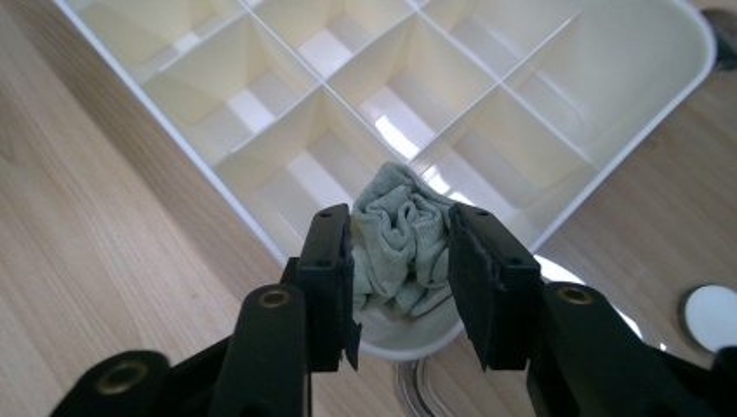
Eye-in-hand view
The camera sees the surface at 397,218 at a depth of 12.4 centimeters.
The surface at 504,386 appears at a camera distance of 19.2 centimeters.
From the viewpoint of this photo, the surface at 273,112 is 22.9 centimeters away.
Straight-line distance, the surface at 273,112 to the surface at 647,47: 19.9 centimeters.
